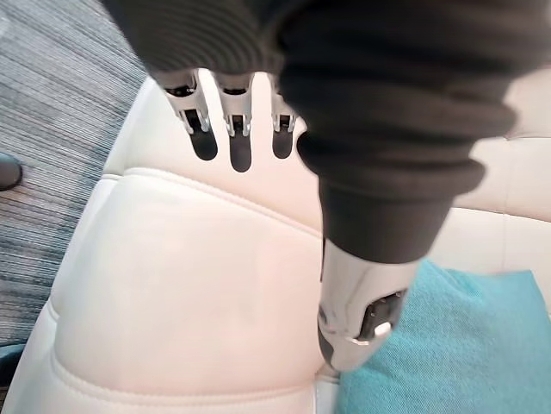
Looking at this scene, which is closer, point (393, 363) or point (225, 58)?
point (225, 58)

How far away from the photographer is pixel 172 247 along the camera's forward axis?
0.764ft

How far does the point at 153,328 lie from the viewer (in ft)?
0.716

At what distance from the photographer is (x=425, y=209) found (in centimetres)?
6.0

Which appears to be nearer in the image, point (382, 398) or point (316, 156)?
point (316, 156)

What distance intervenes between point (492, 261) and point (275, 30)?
0.608 meters

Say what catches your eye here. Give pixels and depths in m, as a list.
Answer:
- blue cushion (447,345): 0.319 m

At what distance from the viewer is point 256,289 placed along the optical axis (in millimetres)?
263

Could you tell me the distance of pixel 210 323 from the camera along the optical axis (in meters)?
0.237

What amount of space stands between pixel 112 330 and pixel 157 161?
0.159 metres

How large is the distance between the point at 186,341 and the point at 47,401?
137mm

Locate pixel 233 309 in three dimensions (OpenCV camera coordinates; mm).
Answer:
(-47, 90, 249)

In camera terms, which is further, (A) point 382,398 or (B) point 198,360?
(A) point 382,398

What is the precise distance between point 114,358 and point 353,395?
0.928 feet

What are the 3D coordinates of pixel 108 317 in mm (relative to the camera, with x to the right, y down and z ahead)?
(-147, 87, 221)

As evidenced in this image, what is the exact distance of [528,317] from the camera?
0.363m

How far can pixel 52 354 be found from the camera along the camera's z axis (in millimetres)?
250

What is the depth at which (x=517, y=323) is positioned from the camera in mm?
351
